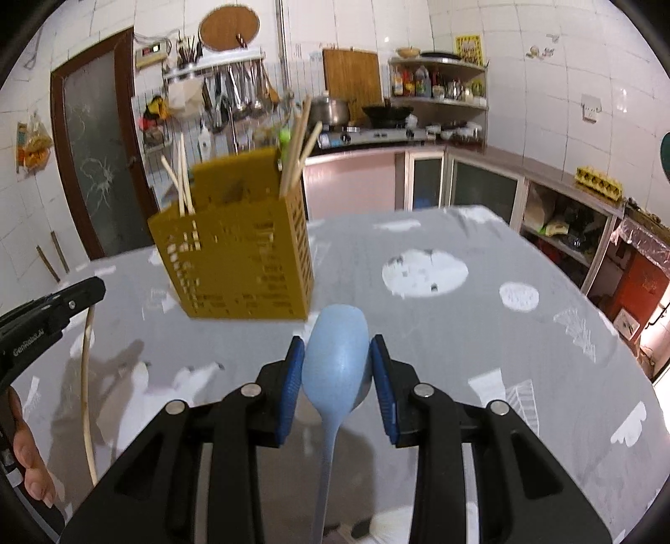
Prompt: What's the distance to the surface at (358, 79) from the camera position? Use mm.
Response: Approximately 1400 mm.

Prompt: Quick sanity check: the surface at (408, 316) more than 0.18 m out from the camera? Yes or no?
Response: Yes.

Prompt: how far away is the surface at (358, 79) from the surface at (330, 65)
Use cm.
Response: Approximately 22.5 cm.

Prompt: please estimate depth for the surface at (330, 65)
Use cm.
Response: Approximately 127.9 cm.

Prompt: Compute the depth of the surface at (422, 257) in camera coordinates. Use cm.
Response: Approximately 33.6 cm.

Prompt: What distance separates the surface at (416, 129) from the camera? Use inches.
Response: Approximately 52.0 in.

